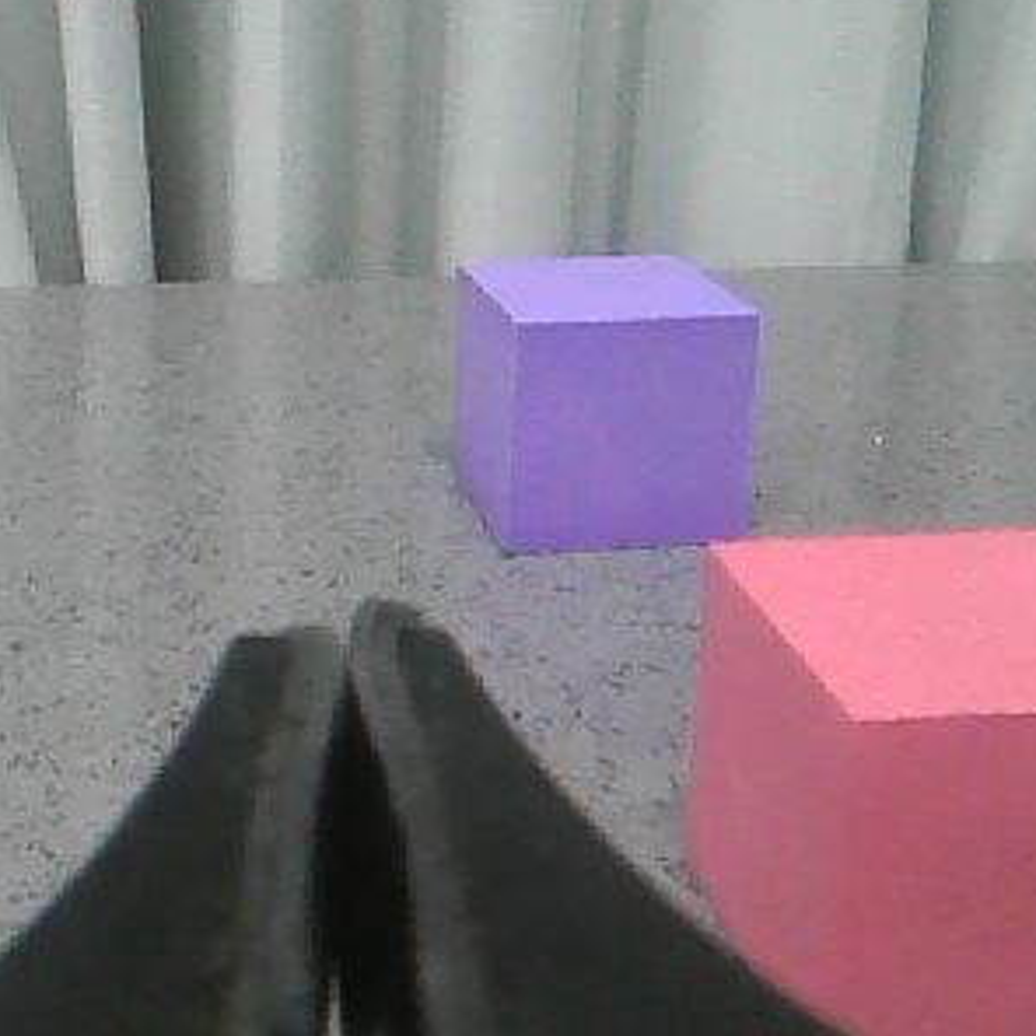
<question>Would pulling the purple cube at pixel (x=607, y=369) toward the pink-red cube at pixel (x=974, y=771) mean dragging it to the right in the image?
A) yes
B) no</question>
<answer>A</answer>
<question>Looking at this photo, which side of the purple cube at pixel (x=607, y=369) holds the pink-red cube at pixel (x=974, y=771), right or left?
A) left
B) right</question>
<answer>B</answer>
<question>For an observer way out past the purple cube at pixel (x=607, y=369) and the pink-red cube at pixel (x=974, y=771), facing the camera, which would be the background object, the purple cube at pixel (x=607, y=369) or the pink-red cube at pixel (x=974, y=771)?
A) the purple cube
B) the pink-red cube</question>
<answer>B</answer>
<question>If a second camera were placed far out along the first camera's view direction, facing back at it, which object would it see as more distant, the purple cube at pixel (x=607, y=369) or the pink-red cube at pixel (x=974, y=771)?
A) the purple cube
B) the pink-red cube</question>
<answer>B</answer>
